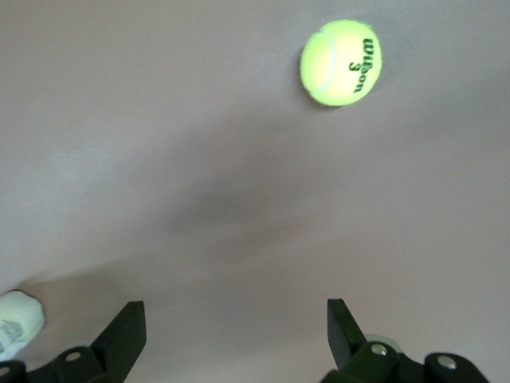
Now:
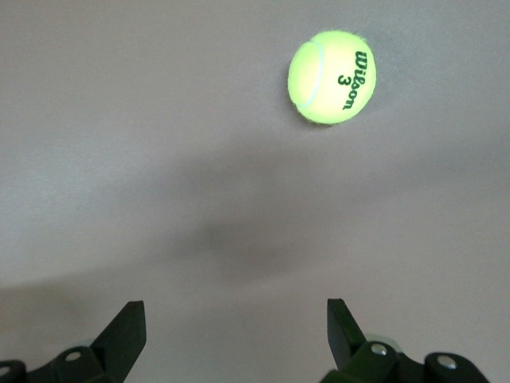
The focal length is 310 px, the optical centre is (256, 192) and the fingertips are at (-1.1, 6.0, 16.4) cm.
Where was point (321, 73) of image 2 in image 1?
[333, 62]
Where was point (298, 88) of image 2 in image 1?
[312, 76]
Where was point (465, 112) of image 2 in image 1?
[463, 83]
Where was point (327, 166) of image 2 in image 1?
[339, 143]
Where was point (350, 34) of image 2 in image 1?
[356, 22]
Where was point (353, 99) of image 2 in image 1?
[362, 82]
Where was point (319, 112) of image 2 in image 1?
[332, 96]
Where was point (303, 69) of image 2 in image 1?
[316, 59]
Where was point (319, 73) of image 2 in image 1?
[332, 62]
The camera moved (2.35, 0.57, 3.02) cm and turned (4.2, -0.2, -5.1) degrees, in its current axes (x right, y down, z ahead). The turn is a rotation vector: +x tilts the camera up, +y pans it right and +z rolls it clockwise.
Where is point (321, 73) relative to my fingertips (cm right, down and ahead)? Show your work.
In image 1: (333, 62)
Lens distortion: small
With the camera's turn undone = (333, 62) rotated by (-4.2, 0.2, 5.1) degrees = (342, 95)
Shift in y = 95 − 73 = 22 px
Pixels from centre = 95 − 192 = -97 px
Depth = (focal length × move down − pixels from centre × move ahead) / shift = (310 × 0.57 − (-97) × 3.02) / 22 = (176.7 − (-292.94)) / 22 = 469.64 / 22 = 21.3 cm
Right of the camera = (x − centre x) × depth / focal length = (321 − 256) × 21.3 / 310 = 4.5 cm
Down from the camera = (y − centre y) × depth / focal length = (73 − 192) × 21.3 / 310 = -8.2 cm
Offset = (right, down, depth) − fingertips = (4.5, -8.2, 21.3) − (-1.1, 6.0, 16.4) = (5.6, -14.2, 4.9) cm
Would closing now pinch that exact spot? no
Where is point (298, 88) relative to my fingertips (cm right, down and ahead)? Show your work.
In image 1: (312, 76)
Lens distortion: small
With the camera's turn undone = (312, 76) rotated by (-4.2, 0.2, 5.1) degrees = (321, 106)
Shift in x = 321 − 298 = 23 px
Pixels from centre = 321 − 256 = 65 px
Depth = (focal length × move right − pixels from centre × move ahead) / shift = (310 × 2.35 − 65 × 3.02) / 23 = (728.5 − 196.3) / 23 = 532.2 / 23 = 23.1 cm
Right of the camera = (x − centre x) × depth / focal length = (298 − 256) × 23.1 / 310 = 3.1 cm
Down from the camera = (y − centre y) × depth / focal length = (88 − 192) × 23.1 / 310 = -7.7 cm
Offset = (right, down, depth) − fingertips = (3.1, -7.7, 23.1) − (-1.1, 6.0, 16.4) = (4.2, -13.7, 6.7) cm
Would closing now pinch that exact spot? no
